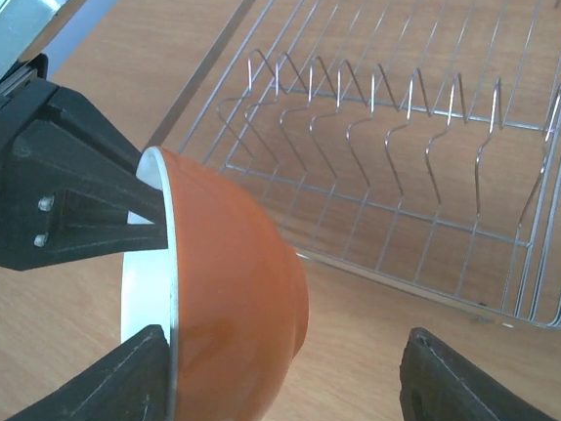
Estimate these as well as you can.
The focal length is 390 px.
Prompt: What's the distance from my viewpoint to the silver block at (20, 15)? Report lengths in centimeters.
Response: ~10.2 centimeters

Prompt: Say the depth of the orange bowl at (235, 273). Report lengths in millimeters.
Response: ~103 millimeters

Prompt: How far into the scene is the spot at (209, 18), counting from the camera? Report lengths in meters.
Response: ~0.561 meters

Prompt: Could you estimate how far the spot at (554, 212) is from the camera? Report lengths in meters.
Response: ~0.307 meters

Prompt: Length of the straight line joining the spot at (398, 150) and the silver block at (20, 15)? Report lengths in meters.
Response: ~0.329 meters

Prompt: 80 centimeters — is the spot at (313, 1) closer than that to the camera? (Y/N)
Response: Y

